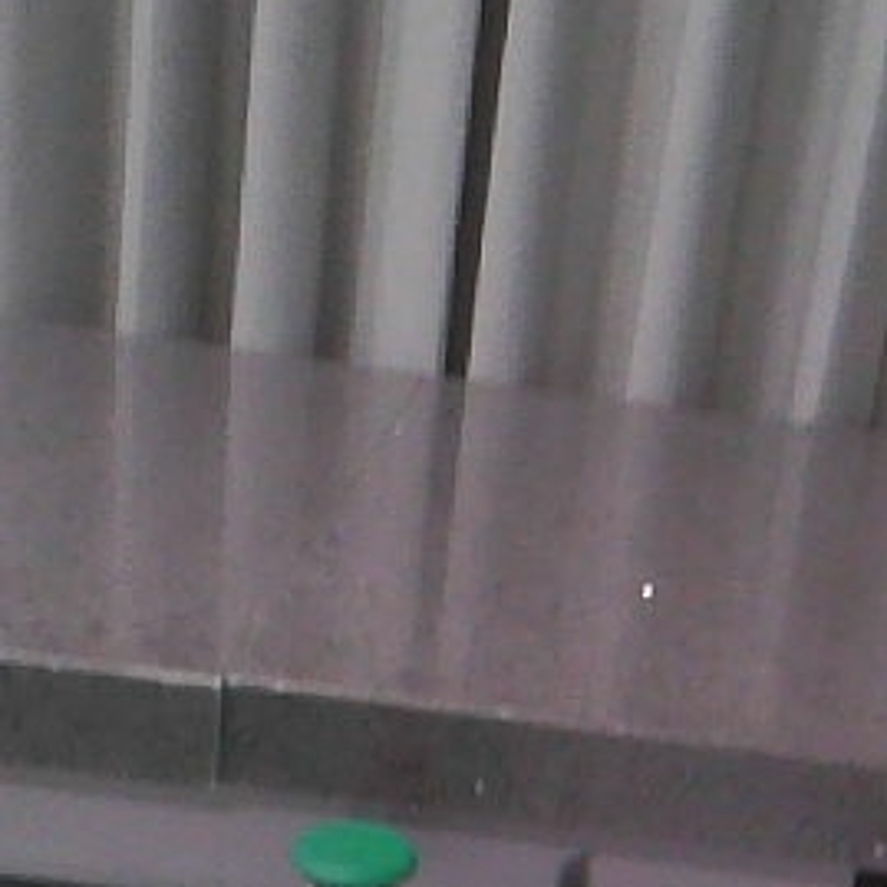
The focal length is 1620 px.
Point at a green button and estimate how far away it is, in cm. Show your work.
Position in the image: (347, 858)
Endpoints: (295, 860), (417, 860)
Span in pixels = 417 − 295 = 122 px
True span ≈ 3.6 cm
Distance from the camera = focal length × true span / span in pixels = 1620 × 3.6 / 122 = 47.8 cm
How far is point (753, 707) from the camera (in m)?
0.58
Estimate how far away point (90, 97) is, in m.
1.14
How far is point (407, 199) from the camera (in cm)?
111.9
